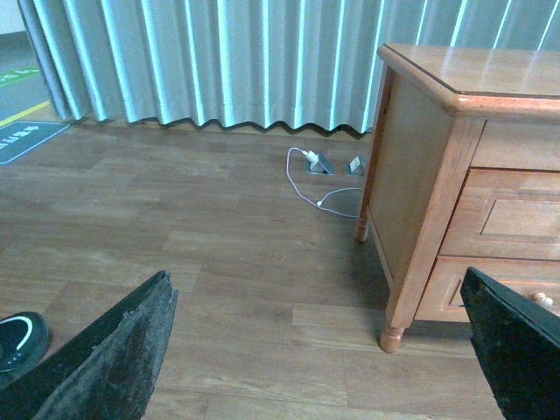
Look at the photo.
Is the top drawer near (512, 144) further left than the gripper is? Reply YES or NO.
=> NO
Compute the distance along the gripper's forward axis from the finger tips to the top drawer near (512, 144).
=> Something like 0.335 metres.
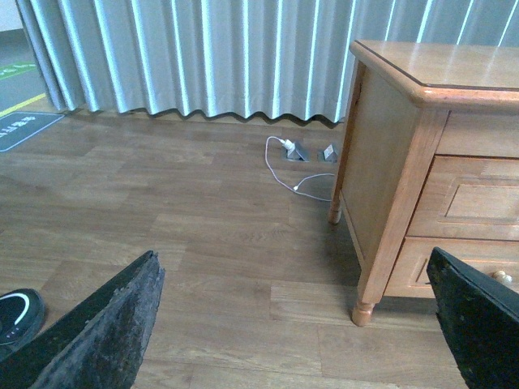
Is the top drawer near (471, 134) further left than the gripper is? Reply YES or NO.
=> NO
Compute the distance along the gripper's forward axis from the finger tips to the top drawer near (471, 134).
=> Something like 0.335 metres.
